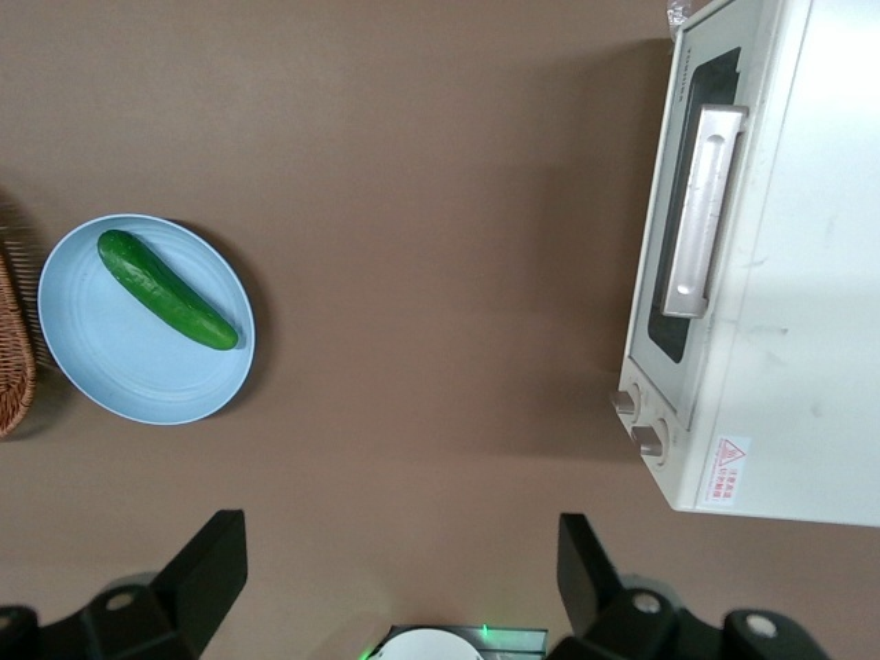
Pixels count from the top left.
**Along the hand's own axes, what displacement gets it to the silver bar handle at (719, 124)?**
right: 17.5 centimeters, up: 15.6 centimeters and forward: 18.6 centimeters

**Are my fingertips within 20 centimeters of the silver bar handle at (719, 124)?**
no

